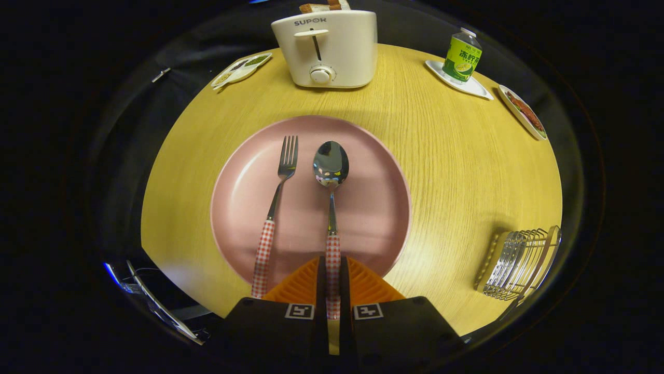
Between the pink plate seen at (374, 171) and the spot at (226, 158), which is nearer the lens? the pink plate seen at (374, 171)
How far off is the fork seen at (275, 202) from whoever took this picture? 16.6 cm
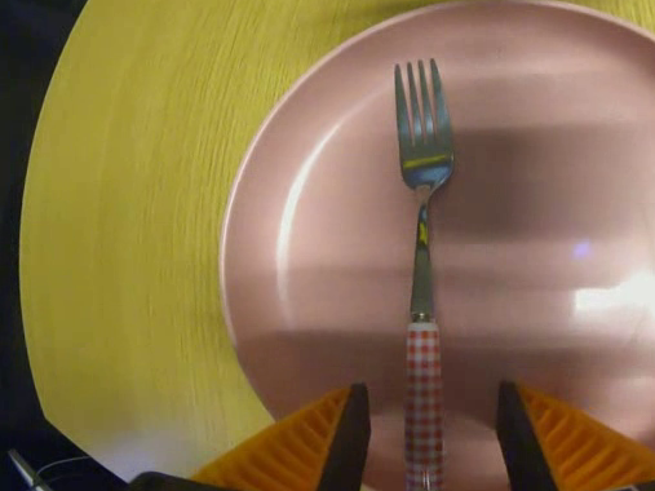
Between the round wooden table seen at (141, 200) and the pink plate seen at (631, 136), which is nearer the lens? the pink plate
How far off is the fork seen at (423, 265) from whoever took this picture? 14.9 cm
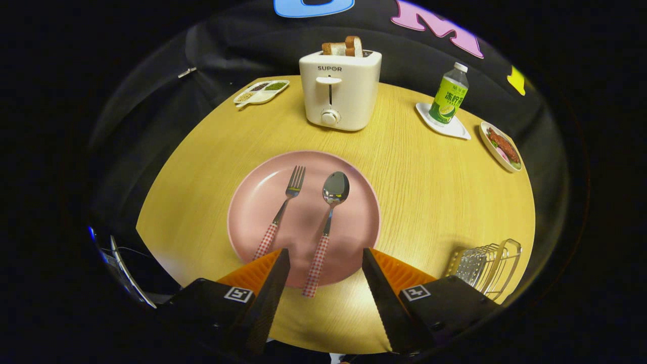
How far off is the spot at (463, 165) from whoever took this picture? 25.6 cm
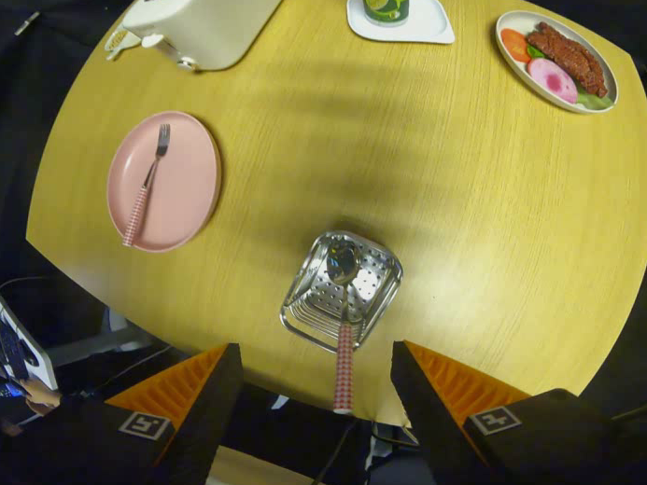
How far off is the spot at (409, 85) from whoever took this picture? 31.1 cm
